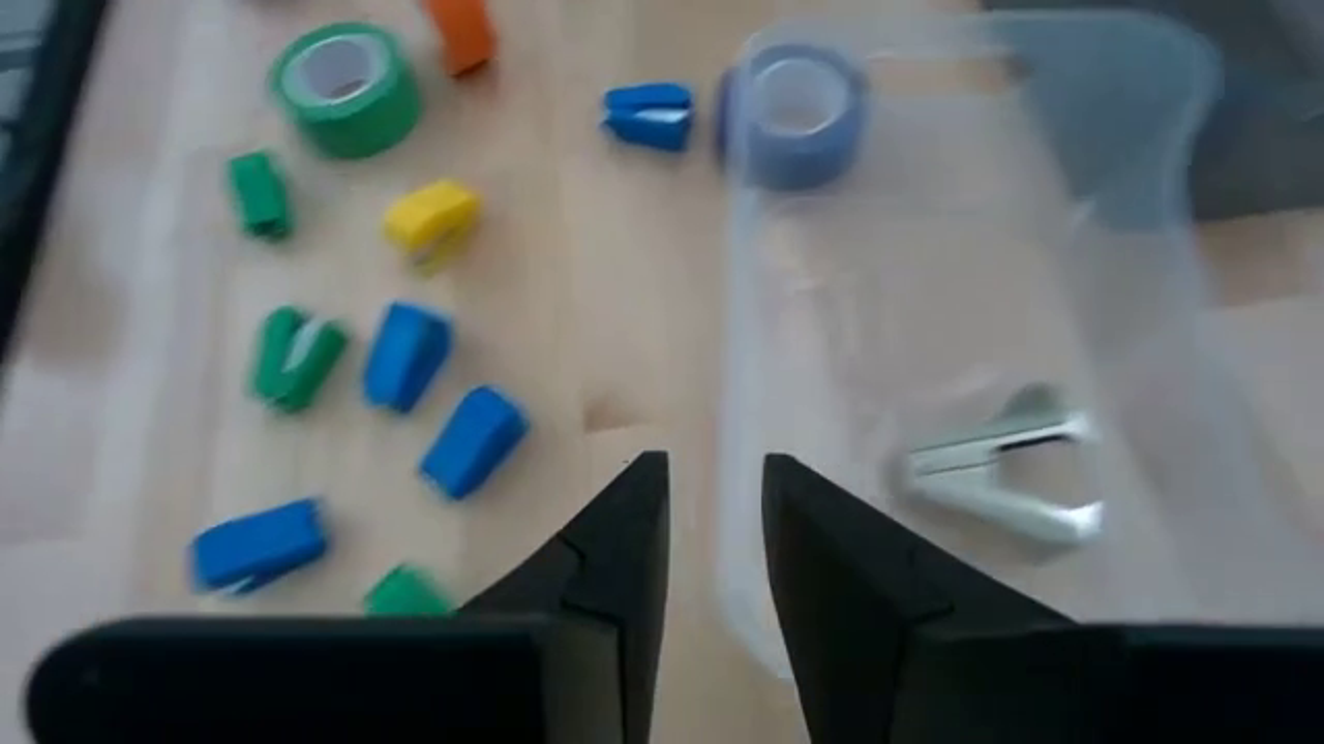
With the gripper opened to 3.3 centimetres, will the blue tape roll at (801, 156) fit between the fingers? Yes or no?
No.

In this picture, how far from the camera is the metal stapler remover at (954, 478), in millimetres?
Roughly 215 millimetres.

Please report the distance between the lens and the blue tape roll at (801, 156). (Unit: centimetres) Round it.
Roughly 27 centimetres.

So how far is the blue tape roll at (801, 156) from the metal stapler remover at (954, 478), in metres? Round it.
Roughly 0.14 metres.

